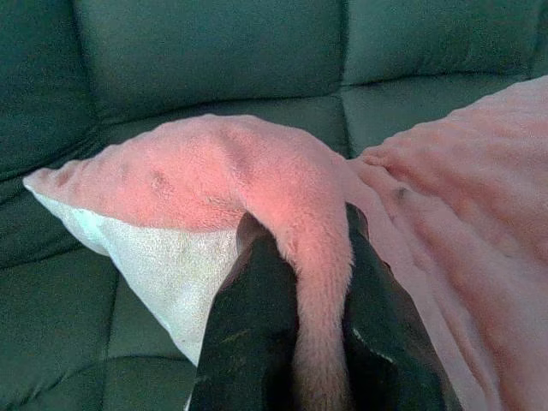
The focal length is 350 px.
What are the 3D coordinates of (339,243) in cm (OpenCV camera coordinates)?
(1.1, 0.7, 6.4)

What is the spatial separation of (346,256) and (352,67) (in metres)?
0.779

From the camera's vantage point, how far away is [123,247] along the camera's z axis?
0.465ft

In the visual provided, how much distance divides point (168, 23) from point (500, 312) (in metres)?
0.668

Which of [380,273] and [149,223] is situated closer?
[380,273]

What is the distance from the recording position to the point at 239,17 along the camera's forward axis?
2.071 feet

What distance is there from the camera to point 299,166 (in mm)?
80

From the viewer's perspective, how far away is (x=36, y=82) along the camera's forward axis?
0.585 meters

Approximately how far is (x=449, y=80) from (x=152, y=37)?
68.1 cm

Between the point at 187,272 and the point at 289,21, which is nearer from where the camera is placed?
the point at 187,272

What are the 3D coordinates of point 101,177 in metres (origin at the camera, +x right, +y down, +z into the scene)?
(-0.077, -0.011, 0.151)

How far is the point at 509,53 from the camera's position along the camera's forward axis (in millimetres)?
854

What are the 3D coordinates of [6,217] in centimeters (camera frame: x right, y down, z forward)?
(-48.4, 2.4, 61.0)

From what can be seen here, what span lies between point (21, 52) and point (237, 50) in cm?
35.9

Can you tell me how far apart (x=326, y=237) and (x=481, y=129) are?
160 mm

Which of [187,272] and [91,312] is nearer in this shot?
[187,272]

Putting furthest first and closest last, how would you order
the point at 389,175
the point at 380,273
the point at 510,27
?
1. the point at 510,27
2. the point at 389,175
3. the point at 380,273

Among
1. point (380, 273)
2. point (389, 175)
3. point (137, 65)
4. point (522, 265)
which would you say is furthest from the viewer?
point (137, 65)

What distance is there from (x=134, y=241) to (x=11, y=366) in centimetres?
50.9

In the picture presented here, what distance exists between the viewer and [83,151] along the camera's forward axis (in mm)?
669

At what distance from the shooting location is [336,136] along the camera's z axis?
788 mm

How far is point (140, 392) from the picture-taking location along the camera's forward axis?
453 millimetres

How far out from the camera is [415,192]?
0.157m
